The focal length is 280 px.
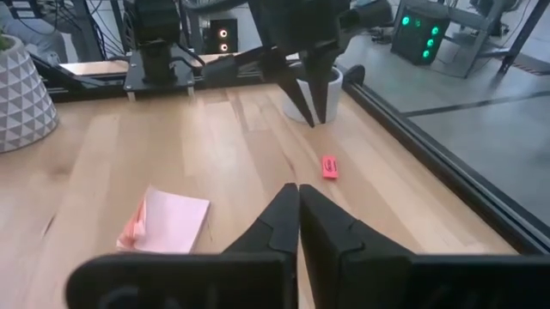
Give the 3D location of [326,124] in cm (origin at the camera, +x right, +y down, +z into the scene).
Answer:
(9.0, -4.8, 48.4)

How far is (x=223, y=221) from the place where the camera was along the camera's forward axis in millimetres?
315

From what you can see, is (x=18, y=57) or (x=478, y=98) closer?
(x=18, y=57)

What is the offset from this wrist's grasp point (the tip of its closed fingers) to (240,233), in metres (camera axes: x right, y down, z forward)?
(-0.047, 0.069, 0.194)

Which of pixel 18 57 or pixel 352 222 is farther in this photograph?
pixel 18 57

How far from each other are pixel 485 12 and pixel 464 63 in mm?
488

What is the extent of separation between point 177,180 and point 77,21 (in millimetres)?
1658

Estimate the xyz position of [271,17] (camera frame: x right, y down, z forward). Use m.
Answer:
(-0.002, -0.114, 0.235)

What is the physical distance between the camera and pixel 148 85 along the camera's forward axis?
51.5cm

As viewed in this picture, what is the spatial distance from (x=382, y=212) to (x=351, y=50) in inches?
135.26

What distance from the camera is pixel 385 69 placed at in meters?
2.96

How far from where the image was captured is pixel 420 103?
2.40m

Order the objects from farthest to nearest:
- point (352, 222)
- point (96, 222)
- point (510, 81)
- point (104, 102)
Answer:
point (510, 81) > point (104, 102) > point (96, 222) > point (352, 222)

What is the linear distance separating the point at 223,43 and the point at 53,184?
241.8cm

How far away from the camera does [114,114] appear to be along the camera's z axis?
1.558 feet

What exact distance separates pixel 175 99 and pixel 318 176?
31.4 cm

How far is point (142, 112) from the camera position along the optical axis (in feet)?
1.59

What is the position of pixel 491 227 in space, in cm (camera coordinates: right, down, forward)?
(25.5, 8.7, 32.4)

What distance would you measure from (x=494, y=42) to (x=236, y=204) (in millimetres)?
3816

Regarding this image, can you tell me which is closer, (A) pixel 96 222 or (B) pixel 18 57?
(A) pixel 96 222

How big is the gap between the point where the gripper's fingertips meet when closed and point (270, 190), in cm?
24.9

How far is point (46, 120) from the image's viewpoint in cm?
41.4

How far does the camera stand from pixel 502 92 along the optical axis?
8.594 ft

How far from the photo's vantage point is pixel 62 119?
45.5 centimetres

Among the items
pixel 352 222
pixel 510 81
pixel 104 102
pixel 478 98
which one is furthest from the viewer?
pixel 510 81

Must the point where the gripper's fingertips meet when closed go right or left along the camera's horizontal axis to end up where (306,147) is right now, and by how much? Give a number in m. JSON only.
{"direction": "right", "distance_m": 0.039}

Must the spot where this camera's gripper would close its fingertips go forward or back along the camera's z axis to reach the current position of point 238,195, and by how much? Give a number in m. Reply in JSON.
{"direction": "forward", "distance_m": 0.238}
